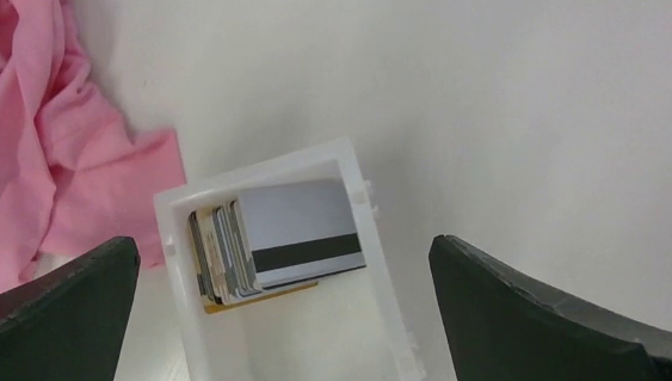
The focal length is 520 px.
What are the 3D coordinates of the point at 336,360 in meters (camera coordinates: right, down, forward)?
(-0.001, 0.113, 0.345)

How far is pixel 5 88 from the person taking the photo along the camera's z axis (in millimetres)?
336

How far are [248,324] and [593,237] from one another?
231mm

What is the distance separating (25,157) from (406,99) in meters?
0.279

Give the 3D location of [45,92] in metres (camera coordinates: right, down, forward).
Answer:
(-0.210, -0.071, 0.354)

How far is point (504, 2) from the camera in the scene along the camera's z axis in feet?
1.197

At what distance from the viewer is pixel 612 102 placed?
349 millimetres

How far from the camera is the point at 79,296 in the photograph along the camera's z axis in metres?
0.105

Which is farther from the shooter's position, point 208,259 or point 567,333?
point 208,259

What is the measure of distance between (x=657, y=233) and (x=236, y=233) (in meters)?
0.257

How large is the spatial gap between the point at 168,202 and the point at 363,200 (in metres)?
0.111

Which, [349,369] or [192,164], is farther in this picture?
[192,164]

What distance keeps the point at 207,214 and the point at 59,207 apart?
0.152 meters

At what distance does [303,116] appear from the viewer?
14.59 inches

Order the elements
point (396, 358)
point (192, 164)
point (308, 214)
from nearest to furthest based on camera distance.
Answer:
point (396, 358), point (308, 214), point (192, 164)

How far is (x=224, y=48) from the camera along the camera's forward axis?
384mm

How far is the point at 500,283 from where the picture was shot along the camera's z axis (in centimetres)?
10.7

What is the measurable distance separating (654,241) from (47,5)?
0.435m

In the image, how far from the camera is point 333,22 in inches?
14.83

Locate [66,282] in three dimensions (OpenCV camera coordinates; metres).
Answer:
(-0.055, 0.019, 0.100)

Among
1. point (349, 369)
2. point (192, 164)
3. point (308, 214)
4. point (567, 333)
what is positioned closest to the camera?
point (567, 333)

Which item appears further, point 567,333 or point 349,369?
point 349,369

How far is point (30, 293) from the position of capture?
94 mm
